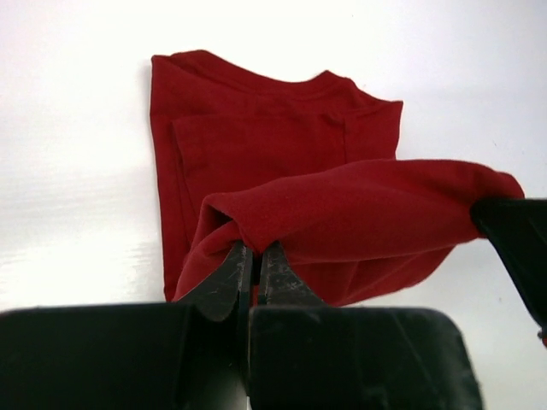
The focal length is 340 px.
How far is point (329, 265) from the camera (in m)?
0.191
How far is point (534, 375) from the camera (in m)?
0.376
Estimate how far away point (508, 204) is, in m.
0.182
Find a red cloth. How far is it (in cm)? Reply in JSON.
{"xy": [267, 160], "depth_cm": 32.4}
